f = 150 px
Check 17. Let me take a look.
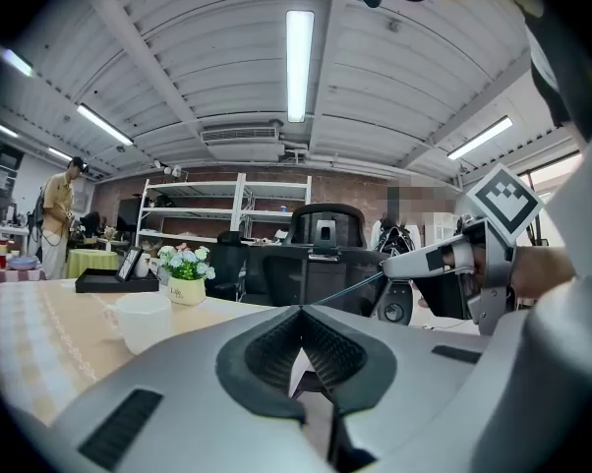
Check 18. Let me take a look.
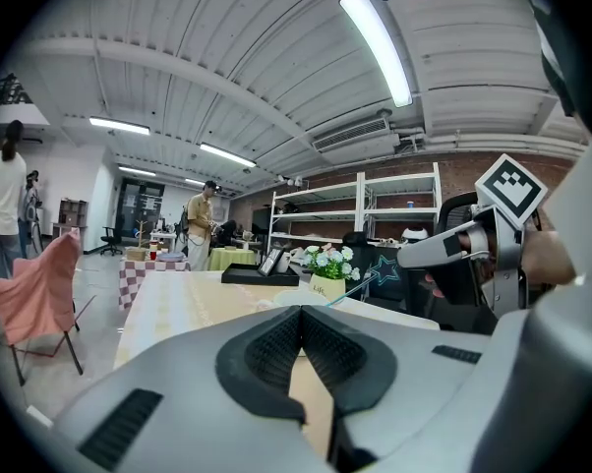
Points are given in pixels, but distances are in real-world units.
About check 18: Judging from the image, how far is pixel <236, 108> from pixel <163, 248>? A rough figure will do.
Around 7 feet, point to point.

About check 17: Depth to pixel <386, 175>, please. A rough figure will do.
Depth: 8 feet.

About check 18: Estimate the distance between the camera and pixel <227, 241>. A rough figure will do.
Maybe 13 feet.

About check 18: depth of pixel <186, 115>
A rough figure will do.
It's 6 feet away.

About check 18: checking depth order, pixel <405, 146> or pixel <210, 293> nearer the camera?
Pixel <210, 293>.

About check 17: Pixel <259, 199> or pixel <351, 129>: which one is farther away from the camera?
Farther: pixel <259, 199>

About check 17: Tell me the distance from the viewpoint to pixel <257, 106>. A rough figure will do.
It's about 5 feet away.

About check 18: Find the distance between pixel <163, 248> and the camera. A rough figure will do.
It's roughly 4 feet from the lens.

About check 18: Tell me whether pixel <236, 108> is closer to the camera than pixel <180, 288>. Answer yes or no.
no

